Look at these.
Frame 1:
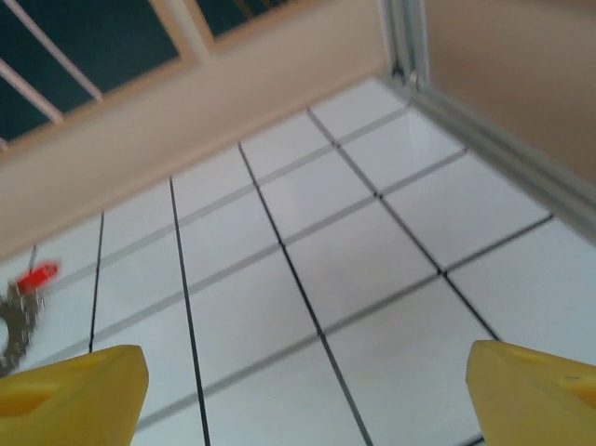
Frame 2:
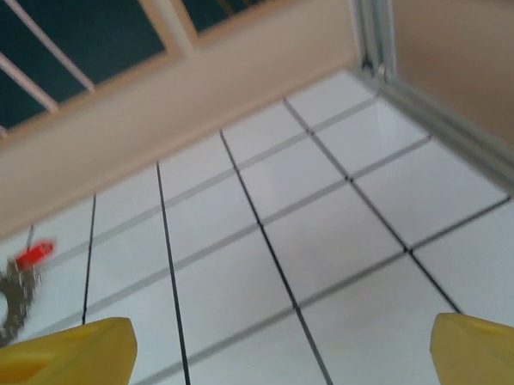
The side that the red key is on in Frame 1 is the left.
